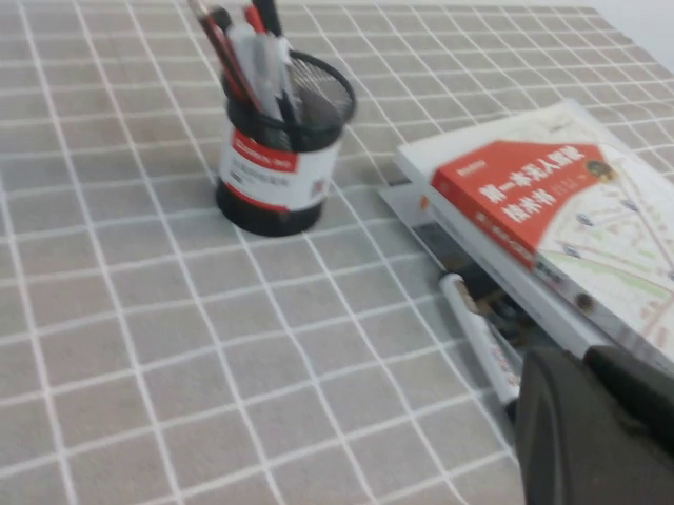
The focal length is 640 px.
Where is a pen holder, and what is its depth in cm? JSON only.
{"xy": [277, 163], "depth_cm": 42.3}
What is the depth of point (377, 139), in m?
0.58
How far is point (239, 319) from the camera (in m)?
0.41
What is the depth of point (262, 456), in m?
0.35
